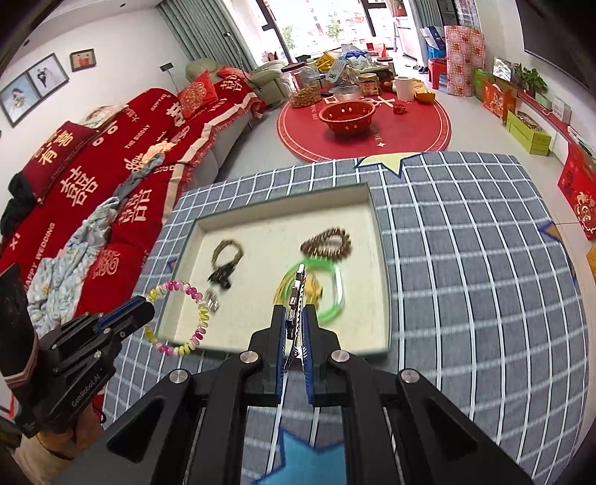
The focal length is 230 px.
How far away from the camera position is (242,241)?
0.35 meters

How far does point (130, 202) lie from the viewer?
3.096 feet

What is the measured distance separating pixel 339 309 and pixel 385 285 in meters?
0.06

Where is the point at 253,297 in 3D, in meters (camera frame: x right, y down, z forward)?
(-0.048, 0.053, 0.283)

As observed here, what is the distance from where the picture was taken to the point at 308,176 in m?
0.39

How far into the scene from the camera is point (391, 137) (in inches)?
22.38

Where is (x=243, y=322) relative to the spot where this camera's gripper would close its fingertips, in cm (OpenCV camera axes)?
(-5.9, 4.6, 13.8)

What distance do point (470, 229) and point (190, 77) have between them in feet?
9.04

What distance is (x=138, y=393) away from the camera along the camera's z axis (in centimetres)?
25.8

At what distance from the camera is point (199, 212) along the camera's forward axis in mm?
454

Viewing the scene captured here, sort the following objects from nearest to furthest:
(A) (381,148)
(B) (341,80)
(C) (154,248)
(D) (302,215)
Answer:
(D) (302,215) < (C) (154,248) < (A) (381,148) < (B) (341,80)

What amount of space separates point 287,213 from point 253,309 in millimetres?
150

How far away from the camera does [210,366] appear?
0.25m

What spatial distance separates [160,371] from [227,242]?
0.23 metres

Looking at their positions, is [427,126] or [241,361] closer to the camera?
[241,361]

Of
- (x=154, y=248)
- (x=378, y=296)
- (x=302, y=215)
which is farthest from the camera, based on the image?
(x=154, y=248)

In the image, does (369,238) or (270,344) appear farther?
(369,238)

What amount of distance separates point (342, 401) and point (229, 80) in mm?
2266

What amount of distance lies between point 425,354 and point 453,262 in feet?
0.36

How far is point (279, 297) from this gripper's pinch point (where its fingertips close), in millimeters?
133

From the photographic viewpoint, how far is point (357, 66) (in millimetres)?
790

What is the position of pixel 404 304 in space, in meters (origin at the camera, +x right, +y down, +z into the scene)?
(0.119, 0.052, 0.217)

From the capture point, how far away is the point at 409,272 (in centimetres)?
23.3

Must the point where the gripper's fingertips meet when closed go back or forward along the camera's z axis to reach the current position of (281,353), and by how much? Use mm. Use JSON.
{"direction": "back", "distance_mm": 47}

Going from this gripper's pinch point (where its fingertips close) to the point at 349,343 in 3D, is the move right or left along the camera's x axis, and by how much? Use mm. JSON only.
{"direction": "right", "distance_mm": 57}

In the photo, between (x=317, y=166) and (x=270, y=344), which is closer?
(x=270, y=344)

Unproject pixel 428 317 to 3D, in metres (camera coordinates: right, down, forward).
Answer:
(0.140, 0.064, 0.198)
